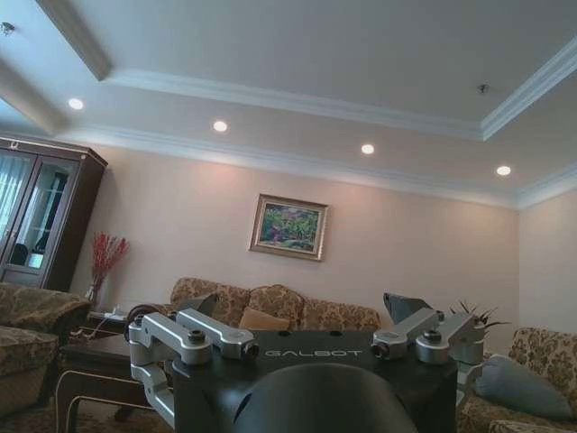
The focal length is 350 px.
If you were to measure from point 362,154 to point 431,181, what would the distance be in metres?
0.941

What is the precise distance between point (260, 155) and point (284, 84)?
119.4 cm

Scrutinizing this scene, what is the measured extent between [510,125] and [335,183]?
5.838 feet

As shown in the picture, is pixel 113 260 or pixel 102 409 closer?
pixel 102 409

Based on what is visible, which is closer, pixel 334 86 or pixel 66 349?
pixel 66 349

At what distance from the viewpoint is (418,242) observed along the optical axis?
12.889ft

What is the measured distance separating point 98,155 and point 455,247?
404.6 centimetres

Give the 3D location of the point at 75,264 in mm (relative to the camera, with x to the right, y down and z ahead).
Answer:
(-2224, 483, 3724)

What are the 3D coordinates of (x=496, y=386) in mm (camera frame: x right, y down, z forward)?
(1222, 965, 2017)

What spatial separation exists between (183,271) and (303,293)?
4.259ft

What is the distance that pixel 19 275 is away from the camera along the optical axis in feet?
10.884

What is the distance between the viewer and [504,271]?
3.875 m

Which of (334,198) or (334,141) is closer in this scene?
(334,141)

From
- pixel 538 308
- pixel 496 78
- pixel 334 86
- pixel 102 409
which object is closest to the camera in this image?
pixel 102 409

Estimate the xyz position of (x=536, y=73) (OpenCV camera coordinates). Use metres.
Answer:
(1.752, -1.014, 2.428)

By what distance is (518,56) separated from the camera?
230.4 centimetres

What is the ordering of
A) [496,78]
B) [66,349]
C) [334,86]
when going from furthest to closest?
1. [334,86]
2. [496,78]
3. [66,349]

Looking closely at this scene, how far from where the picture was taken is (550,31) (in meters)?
2.094

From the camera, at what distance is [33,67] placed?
3134 millimetres

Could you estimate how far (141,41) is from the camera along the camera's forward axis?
2.741m

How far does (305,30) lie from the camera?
93.57 inches

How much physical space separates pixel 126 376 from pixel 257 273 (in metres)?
2.348

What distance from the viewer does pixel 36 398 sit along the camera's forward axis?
6.805 feet
